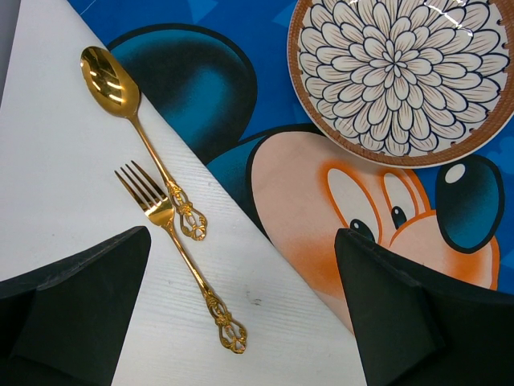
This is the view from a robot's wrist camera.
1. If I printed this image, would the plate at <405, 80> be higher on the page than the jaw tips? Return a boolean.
True.
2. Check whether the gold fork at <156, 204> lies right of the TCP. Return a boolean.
False
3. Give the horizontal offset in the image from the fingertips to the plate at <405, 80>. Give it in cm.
Looks like 14.6 cm to the right.
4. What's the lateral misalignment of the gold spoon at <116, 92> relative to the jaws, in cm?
12.2 cm to the left to line up with the gold spoon at <116, 92>.
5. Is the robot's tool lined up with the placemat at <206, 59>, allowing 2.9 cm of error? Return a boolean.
False
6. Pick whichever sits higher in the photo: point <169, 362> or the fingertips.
In the photo, the fingertips appear higher than point <169, 362>.
